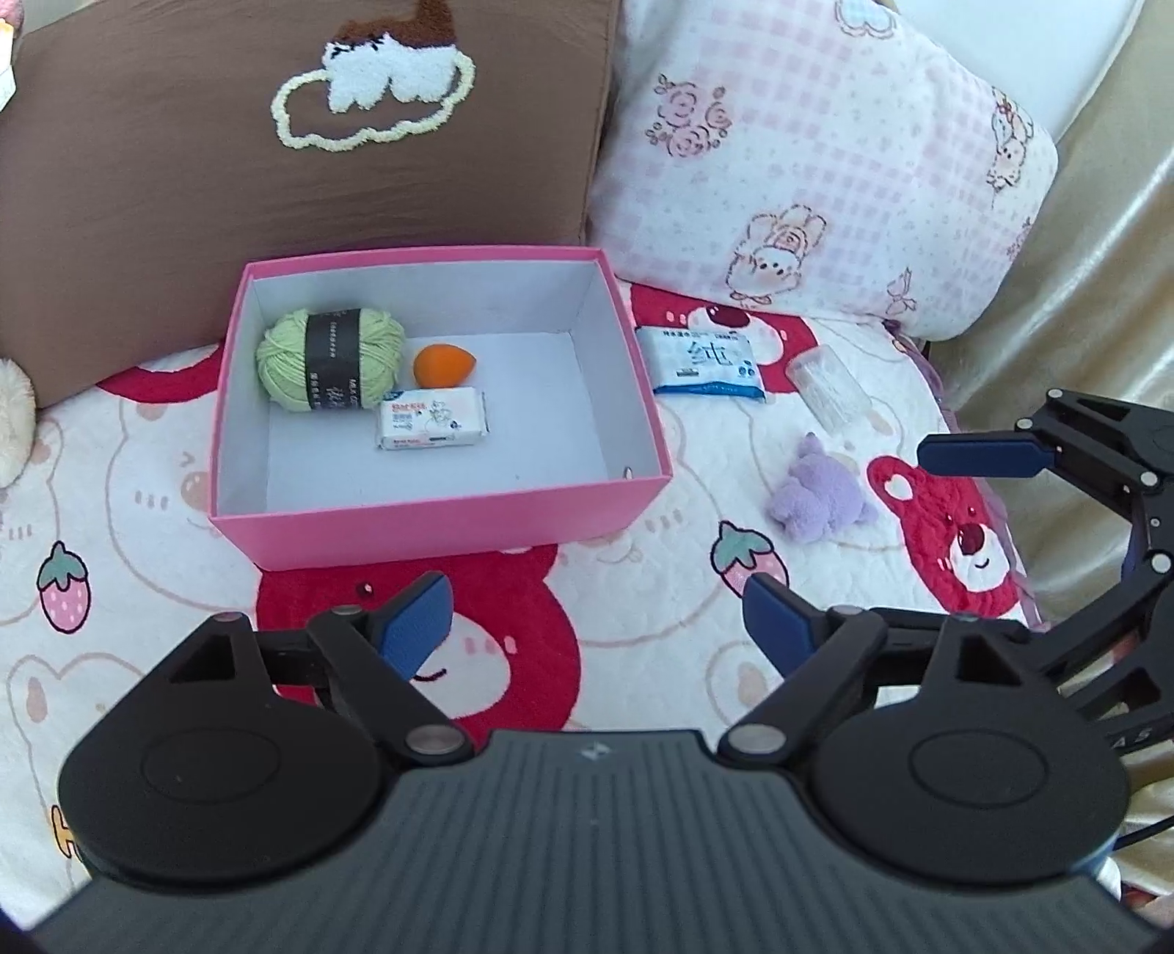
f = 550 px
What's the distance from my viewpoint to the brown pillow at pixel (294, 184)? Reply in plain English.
About 332 mm from the camera.
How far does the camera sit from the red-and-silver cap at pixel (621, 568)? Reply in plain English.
I can't answer that: there isn't a red-and-silver cap in the photo.
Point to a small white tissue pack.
(431, 419)
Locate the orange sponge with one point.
(442, 365)
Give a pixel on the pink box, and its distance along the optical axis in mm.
(456, 518), 323 mm
